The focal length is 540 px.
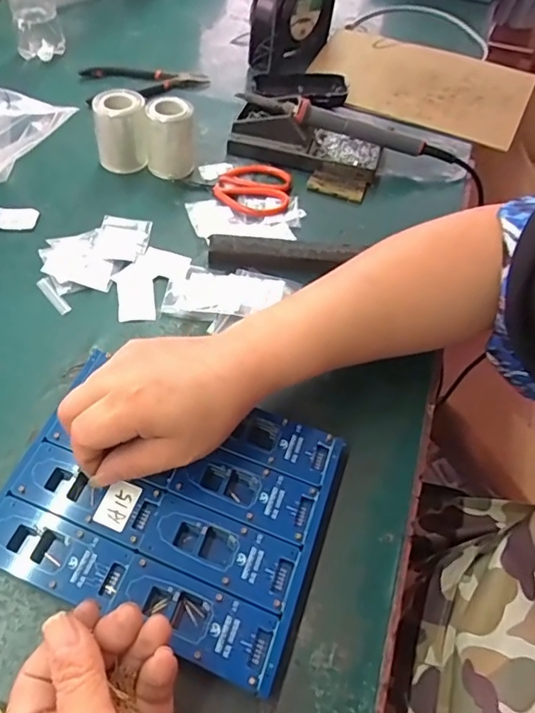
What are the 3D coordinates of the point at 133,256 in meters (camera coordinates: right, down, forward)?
(-0.122, -0.090, 0.474)

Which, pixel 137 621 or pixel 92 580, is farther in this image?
pixel 92 580

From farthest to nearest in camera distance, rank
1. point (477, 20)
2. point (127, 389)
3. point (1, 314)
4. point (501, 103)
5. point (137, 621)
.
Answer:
point (477, 20) → point (501, 103) → point (1, 314) → point (127, 389) → point (137, 621)

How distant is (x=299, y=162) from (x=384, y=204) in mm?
100

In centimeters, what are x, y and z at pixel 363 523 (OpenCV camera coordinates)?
(6.0, 10.9, 36.0)

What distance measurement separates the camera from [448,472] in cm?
118.1

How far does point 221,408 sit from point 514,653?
0.202 m

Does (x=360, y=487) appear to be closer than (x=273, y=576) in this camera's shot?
No

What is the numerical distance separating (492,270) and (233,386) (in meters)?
0.186

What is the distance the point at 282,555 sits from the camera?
32.7cm

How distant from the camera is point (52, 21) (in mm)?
676

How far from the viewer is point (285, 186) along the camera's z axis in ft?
1.814

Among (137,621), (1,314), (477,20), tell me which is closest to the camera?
(137,621)

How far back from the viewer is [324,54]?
71.3 centimetres

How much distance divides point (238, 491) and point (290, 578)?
0.217 feet

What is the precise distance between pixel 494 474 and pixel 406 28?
786mm

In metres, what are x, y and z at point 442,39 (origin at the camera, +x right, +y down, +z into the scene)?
(0.257, -0.479, 0.856)

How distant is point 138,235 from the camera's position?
1.619 feet

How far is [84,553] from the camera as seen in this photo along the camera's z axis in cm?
31.0

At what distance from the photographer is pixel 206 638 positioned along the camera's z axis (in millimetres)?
293

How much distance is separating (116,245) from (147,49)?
433 millimetres

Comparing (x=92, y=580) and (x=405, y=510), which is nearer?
(x=92, y=580)

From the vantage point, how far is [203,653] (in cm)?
28.8
